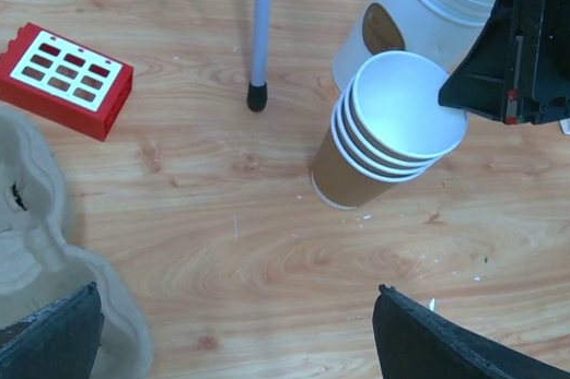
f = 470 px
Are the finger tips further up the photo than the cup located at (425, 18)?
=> no
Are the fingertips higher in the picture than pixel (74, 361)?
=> yes
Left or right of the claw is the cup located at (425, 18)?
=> right
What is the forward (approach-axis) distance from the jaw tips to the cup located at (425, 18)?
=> about 12.3 inches
